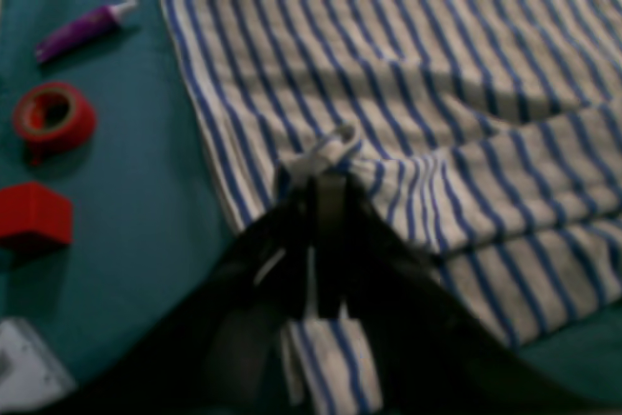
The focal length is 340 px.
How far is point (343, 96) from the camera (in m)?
0.24
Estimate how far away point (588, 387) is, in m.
0.18
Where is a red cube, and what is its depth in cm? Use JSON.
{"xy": [25, 228], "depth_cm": 18.9}
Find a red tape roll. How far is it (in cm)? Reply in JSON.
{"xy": [53, 112], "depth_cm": 24.7}
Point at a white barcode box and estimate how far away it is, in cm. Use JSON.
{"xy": [12, 375], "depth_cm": 17.3}
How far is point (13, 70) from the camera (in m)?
0.27
